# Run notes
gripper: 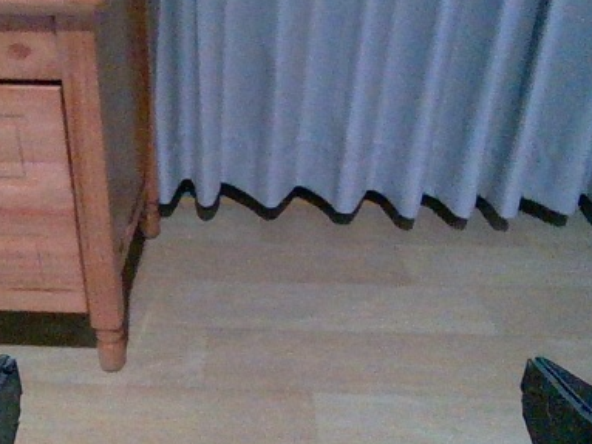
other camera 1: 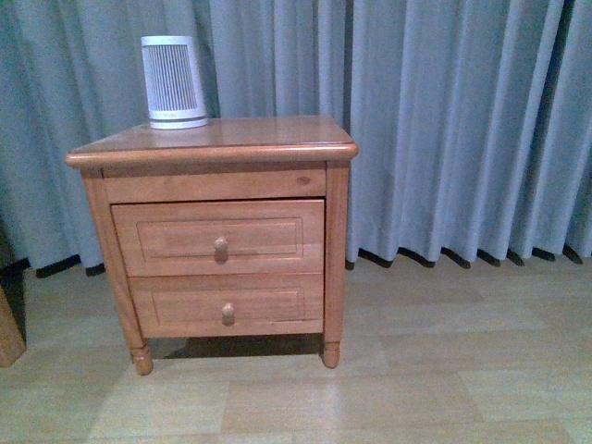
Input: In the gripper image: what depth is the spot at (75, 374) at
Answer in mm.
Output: 814
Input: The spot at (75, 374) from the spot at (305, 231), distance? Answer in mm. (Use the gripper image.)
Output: 534
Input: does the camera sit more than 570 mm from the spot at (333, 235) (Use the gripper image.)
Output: yep
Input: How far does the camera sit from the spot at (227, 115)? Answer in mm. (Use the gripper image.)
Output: 1056
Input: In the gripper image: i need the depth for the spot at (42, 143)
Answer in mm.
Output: 641
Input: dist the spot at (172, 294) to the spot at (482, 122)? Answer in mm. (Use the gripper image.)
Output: 599
